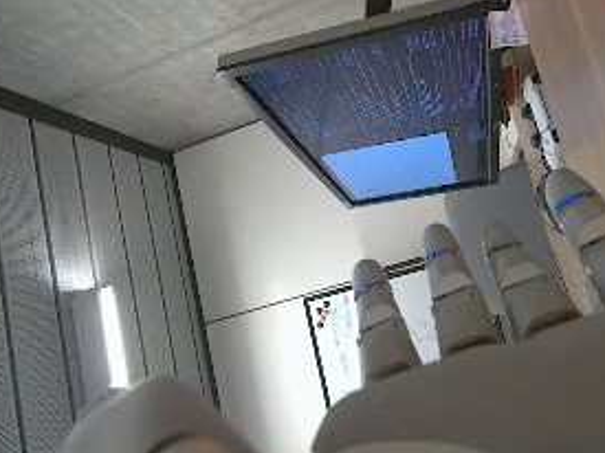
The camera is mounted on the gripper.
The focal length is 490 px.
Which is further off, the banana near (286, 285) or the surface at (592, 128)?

I can't find the banana in this picture.

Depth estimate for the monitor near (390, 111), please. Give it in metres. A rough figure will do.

Approximately 0.8 m

